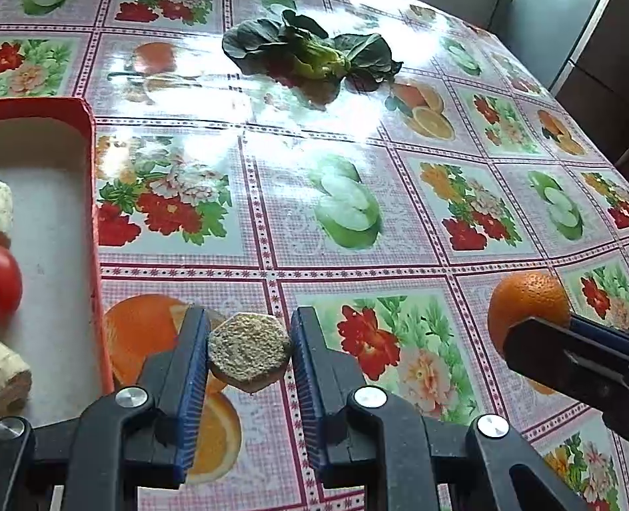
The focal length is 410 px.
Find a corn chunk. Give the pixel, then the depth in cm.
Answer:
(248,353), 11.2 cm

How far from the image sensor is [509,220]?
332 mm

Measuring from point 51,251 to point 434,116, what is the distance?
0.359 meters

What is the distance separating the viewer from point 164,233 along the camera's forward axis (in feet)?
0.688

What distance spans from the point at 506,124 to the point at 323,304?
0.358m

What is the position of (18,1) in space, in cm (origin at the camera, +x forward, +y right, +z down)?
(25.5, -27.2, -23.7)

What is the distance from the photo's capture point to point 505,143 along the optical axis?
41.0 cm

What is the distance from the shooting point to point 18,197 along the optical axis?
18.4 centimetres

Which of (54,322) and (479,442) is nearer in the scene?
(479,442)

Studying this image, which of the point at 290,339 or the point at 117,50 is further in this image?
the point at 117,50

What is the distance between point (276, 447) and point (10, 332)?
5.11 inches

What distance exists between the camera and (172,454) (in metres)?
0.071

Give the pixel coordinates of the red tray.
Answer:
[84, 176]

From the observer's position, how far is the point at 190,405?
8.3 centimetres

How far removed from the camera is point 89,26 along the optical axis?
0.283m

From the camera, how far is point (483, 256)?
29.0 cm

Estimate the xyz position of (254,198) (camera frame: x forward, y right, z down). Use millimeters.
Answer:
(247, -36, -35)

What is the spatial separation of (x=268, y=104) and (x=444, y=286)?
19.1cm

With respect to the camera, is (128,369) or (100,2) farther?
(100,2)
